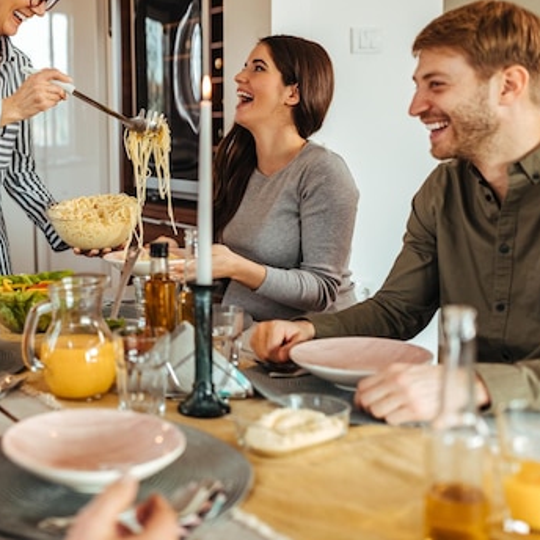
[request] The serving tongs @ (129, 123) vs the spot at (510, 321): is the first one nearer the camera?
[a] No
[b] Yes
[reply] a
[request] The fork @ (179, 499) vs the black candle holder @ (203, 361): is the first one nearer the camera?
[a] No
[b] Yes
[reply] b
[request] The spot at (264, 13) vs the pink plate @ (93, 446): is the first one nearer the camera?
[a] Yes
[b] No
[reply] b
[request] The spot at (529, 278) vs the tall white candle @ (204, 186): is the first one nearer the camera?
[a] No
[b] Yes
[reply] a
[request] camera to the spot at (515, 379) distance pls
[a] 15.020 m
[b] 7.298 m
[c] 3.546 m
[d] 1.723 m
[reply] d
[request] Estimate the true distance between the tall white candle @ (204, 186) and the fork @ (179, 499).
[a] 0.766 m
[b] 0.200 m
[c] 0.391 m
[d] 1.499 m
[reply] c
